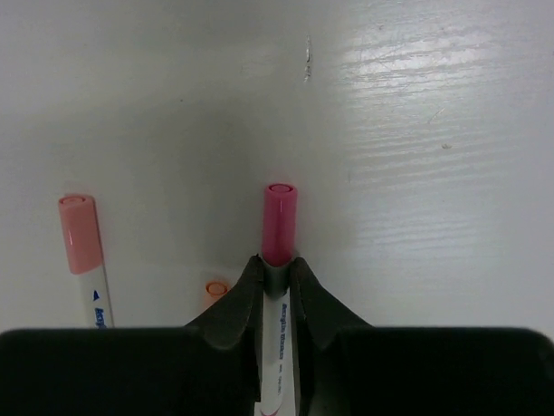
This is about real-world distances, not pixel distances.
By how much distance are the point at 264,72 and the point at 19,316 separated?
6.34 inches

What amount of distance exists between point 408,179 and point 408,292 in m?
0.05

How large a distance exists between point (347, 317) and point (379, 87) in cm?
7.8

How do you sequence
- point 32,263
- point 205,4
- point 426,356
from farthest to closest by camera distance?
point 32,263 → point 205,4 → point 426,356

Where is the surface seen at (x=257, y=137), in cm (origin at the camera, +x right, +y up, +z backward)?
(-0.7, 2.5, -12.9)

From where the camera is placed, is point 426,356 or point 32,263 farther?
point 32,263

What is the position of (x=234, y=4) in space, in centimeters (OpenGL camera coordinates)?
(-1.4, 6.4, -11.3)

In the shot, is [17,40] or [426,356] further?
[17,40]

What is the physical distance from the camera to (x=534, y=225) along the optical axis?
0.14 meters

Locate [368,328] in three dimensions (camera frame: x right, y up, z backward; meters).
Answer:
(0.009, -0.012, -0.035)

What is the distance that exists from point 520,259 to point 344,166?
8.4 centimetres

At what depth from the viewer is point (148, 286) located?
15.8cm

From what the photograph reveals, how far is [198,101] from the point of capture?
12.5 centimetres

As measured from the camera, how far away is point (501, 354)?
3.2 centimetres

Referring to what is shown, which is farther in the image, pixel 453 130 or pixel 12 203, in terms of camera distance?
pixel 12 203

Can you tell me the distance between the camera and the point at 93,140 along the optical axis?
13.3 centimetres

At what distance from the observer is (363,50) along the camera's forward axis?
0.379 ft

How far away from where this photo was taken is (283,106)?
0.407 ft

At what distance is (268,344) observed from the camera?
15.9 cm

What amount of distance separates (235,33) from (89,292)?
4.83 inches

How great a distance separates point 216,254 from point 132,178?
45 mm

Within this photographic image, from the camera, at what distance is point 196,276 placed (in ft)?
0.51

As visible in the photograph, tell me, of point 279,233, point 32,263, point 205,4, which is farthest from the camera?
point 32,263
